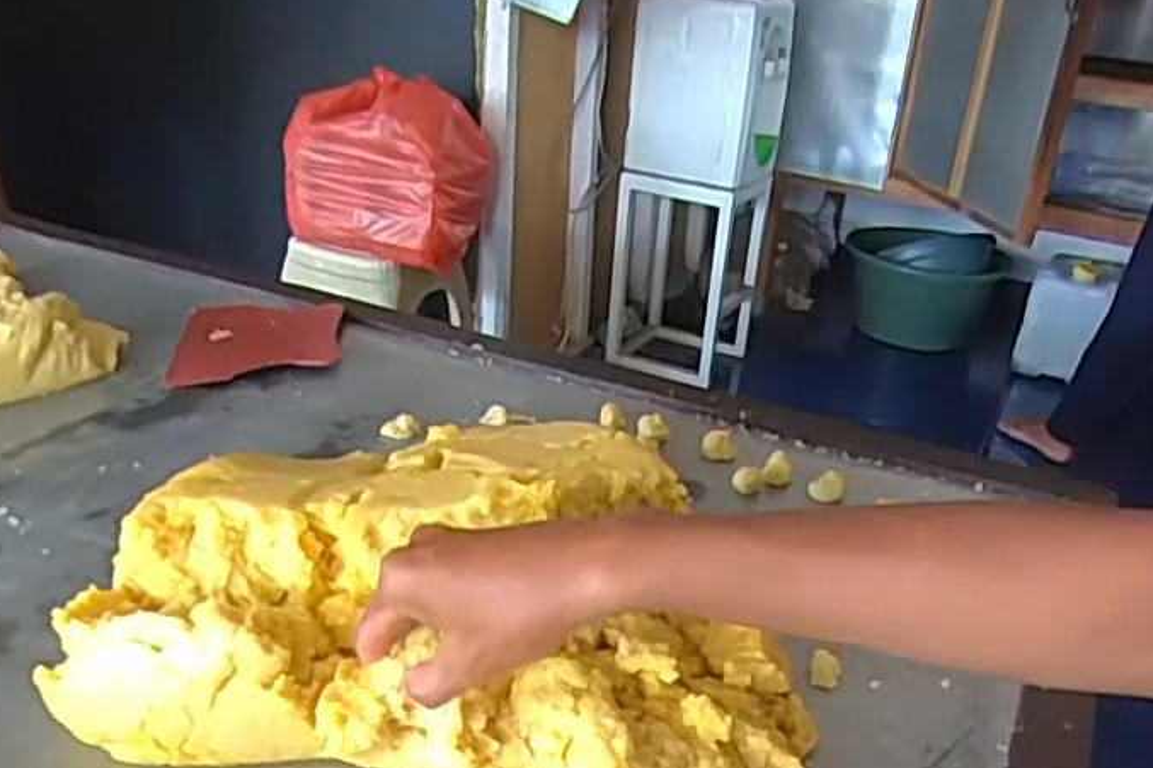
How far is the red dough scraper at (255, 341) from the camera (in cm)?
90.7
